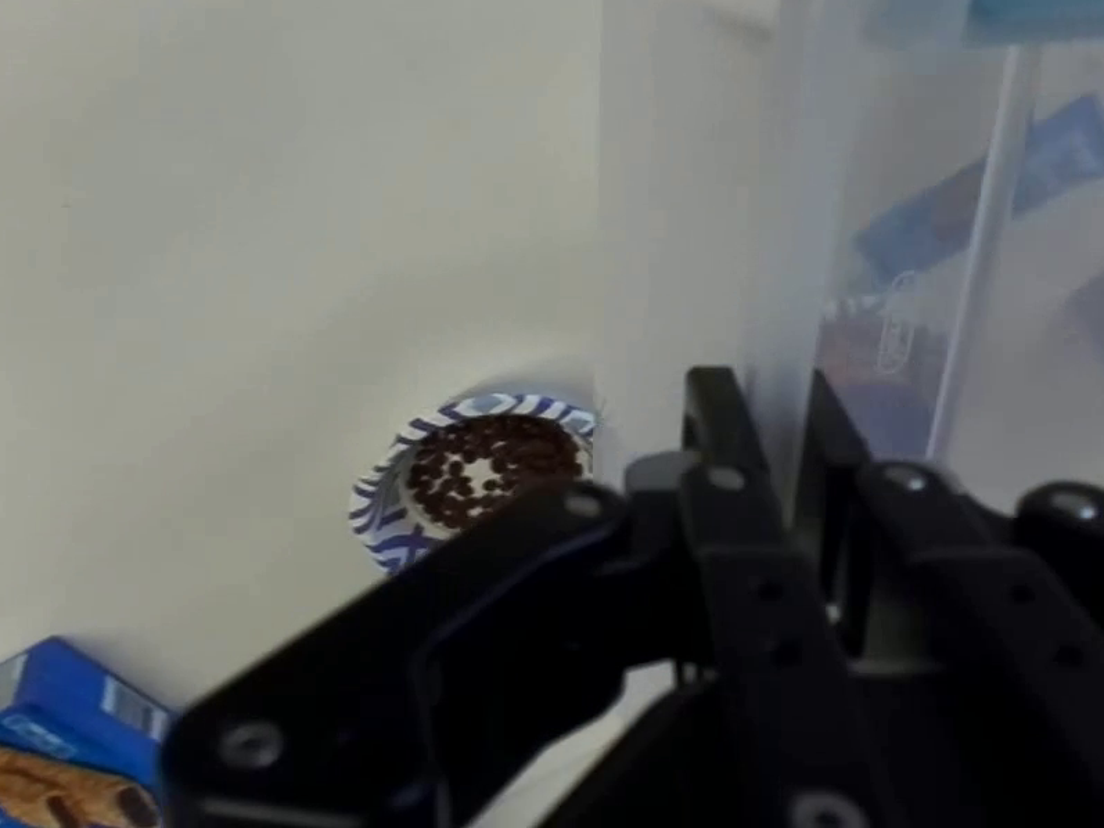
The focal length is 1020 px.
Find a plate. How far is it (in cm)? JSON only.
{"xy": [378, 513], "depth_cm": 52.6}
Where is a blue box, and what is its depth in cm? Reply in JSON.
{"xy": [18, 752], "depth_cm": 55.7}
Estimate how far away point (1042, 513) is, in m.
0.119
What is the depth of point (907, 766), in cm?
8.4
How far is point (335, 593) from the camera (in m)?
0.585
